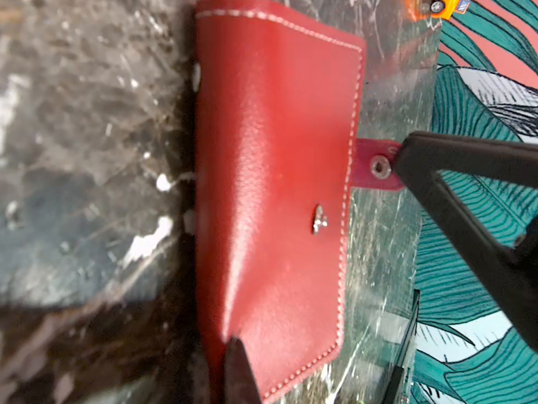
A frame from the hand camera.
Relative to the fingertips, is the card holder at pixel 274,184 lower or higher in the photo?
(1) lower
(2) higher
(2) higher
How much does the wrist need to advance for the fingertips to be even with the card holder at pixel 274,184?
1.9 centimeters
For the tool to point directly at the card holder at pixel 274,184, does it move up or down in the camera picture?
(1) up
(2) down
(1) up
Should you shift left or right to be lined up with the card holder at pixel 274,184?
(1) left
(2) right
(2) right
